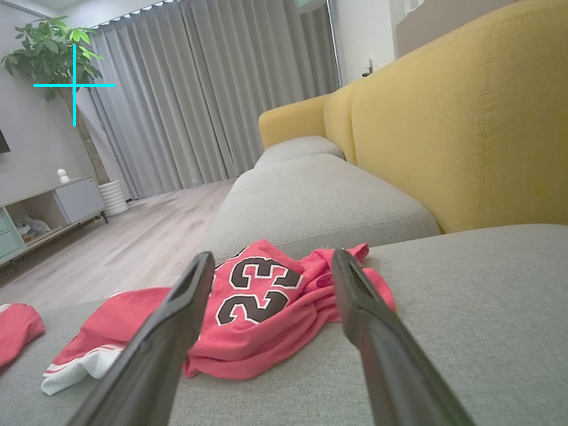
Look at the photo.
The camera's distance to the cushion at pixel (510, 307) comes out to 26.0 cm.
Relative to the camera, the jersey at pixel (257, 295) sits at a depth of 28.5 cm.
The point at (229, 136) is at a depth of 362.5 cm.
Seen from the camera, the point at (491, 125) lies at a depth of 50.3 cm.
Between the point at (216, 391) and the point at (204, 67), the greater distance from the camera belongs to the point at (204, 67).
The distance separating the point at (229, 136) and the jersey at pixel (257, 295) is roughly 355.1 cm.
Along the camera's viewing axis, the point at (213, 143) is 364.7 cm out.
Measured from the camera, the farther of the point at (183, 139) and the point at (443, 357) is the point at (183, 139).
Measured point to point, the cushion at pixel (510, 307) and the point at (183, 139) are 380.9 cm apart.
